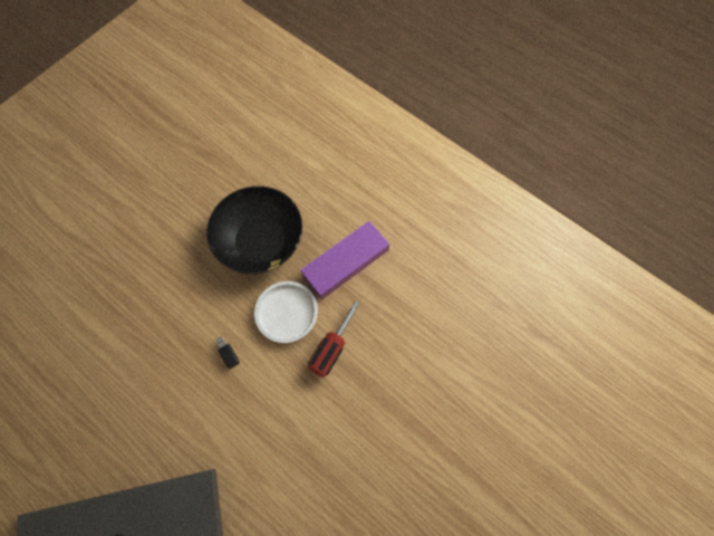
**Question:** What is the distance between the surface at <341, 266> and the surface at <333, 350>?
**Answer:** 0.102 m

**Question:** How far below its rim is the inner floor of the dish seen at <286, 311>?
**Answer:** 0.008 m

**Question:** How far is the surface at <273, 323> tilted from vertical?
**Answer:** 90°

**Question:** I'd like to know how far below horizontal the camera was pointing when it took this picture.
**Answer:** 70°

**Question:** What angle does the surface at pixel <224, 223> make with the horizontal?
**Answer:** 48°

